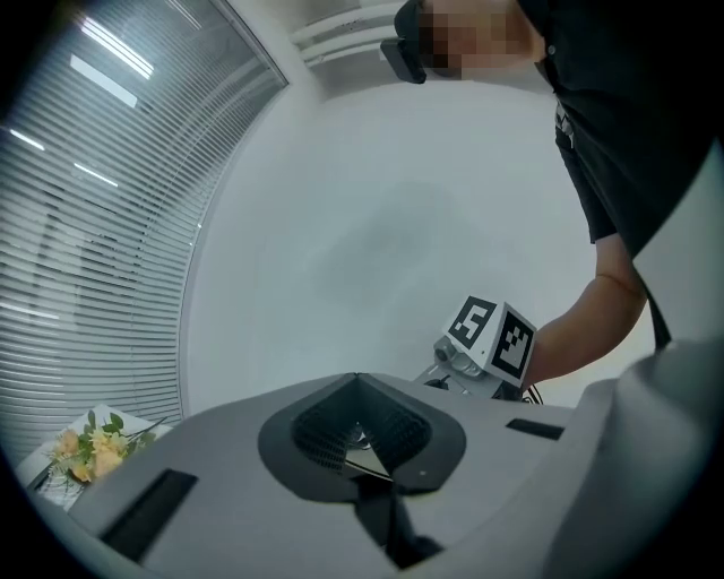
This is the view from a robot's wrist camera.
### the depth at the spot at pixel (337, 136)? Answer in a sentence.
Seen from the camera, the spot at pixel (337, 136) lies at a depth of 72.4 cm.

### What depth would a depth sensor at the camera report for the spot at pixel (279, 290)? Answer in a sentence.
The spot at pixel (279, 290) is at a depth of 63.8 cm.

### Pick the nearer of the spot at pixel (446, 195) and the spot at pixel (311, 208). Answer in a sentence.
Between the spot at pixel (446, 195) and the spot at pixel (311, 208), the one closer to the camera is the spot at pixel (446, 195).

### Taking 100 cm as the threshold, is the spot at pixel (353, 221) beyond it from the camera? Reply YES or NO.
NO.

### Find the distance between the spot at pixel (385, 261) and the camera. Answer in a sentence.
As far as I can tell, the spot at pixel (385, 261) is 54.1 cm from the camera.

